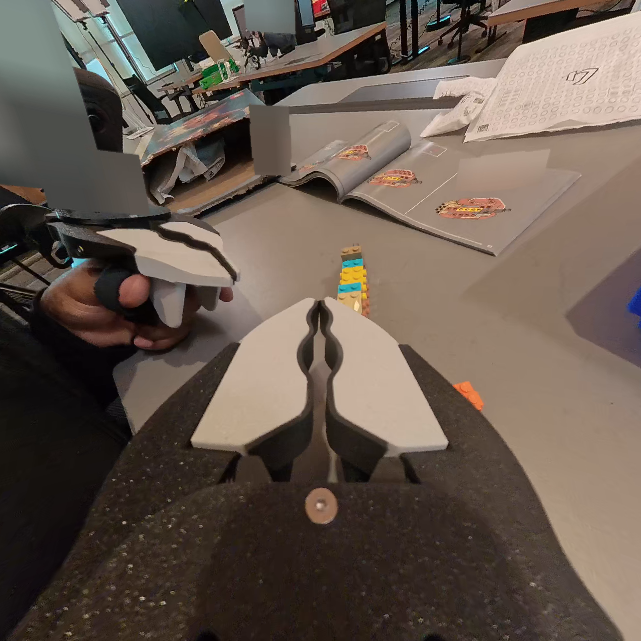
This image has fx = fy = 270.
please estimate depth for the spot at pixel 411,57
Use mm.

approximately 3788 mm

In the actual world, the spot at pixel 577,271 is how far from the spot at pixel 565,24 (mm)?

approximately 1742 mm

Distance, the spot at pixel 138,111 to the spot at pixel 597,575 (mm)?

approximately 5756 mm

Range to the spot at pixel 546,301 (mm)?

approximately 177 mm

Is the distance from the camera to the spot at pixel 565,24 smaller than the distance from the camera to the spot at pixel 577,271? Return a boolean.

false

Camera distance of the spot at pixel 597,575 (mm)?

approximately 104 mm

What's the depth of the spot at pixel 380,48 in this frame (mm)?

approximately 2254 mm

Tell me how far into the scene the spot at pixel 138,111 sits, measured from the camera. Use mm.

approximately 3981 mm

